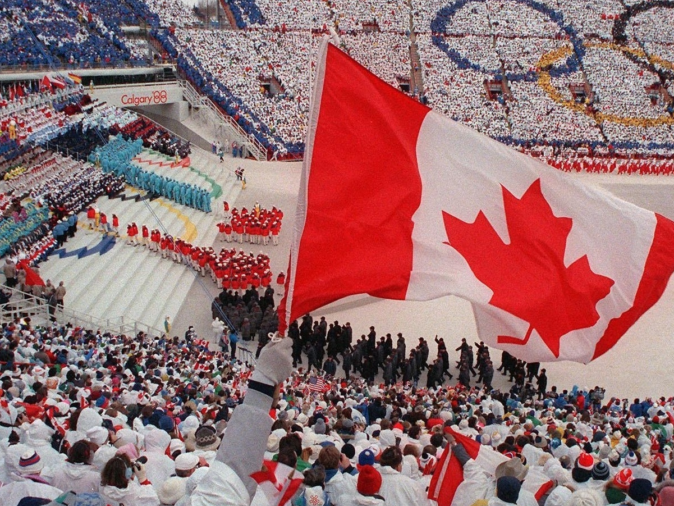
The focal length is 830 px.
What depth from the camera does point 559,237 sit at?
562 cm

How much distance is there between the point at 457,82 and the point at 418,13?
25.9 ft

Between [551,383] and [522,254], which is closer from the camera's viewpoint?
[522,254]

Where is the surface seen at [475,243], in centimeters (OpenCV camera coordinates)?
(93, -6, 552)

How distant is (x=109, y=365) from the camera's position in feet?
34.6

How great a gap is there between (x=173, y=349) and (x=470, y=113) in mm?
29632

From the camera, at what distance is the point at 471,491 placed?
4984 millimetres

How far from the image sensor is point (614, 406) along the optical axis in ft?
37.4

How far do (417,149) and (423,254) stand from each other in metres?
0.71

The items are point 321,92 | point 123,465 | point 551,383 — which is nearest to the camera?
point 123,465

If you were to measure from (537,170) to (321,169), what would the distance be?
161cm

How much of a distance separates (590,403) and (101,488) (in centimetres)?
871

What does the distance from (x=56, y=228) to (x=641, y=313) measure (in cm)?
1447

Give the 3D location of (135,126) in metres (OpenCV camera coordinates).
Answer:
(-7.12, -4.52, 30.15)

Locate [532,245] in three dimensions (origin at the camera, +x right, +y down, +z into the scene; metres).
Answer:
(1.35, -0.05, 5.60)

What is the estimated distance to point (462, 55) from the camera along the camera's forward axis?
44046mm

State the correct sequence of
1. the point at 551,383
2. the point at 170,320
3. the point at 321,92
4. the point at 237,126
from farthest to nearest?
the point at 237,126, the point at 170,320, the point at 551,383, the point at 321,92

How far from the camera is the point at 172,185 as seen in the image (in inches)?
941

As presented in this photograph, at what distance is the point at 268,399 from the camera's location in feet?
7.76

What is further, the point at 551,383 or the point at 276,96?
the point at 276,96

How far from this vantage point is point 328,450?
4622 millimetres

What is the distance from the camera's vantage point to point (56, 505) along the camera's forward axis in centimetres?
370

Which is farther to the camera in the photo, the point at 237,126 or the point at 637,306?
the point at 237,126
